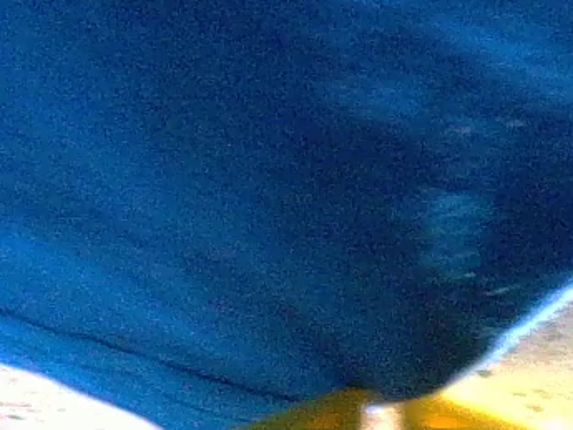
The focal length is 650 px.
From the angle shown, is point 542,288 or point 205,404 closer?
point 542,288

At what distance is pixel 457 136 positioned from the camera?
0.054m

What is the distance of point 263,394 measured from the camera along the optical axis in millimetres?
98

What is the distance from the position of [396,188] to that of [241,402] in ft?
0.178

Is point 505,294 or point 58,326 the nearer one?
point 505,294

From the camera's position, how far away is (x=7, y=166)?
7.1 cm

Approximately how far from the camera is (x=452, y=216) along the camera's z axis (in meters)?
0.060

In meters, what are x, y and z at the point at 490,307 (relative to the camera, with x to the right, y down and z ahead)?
(0.022, 0.010, 0.069)

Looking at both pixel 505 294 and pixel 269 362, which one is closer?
pixel 505 294

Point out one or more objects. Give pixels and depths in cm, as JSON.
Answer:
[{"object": "blue cloth", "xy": [334, 68], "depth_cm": 5.2}]

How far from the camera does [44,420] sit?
129mm

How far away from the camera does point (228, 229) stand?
0.231 feet

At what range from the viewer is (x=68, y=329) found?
0.316 ft

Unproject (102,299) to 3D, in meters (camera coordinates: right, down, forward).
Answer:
(-0.023, 0.011, 0.088)

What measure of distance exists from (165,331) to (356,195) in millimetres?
40

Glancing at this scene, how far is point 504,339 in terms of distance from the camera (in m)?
0.073

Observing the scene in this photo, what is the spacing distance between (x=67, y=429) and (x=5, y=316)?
0.043 metres

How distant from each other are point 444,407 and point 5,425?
0.094m
